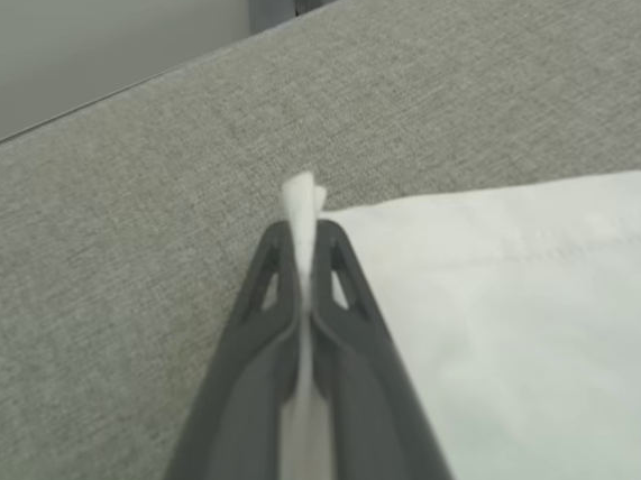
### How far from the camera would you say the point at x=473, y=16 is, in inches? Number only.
6.7

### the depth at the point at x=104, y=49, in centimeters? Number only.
41.4

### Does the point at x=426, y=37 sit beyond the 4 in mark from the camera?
Yes

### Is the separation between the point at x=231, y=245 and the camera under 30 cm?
Yes

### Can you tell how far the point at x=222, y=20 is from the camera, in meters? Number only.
0.446

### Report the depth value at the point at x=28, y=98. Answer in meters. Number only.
0.413

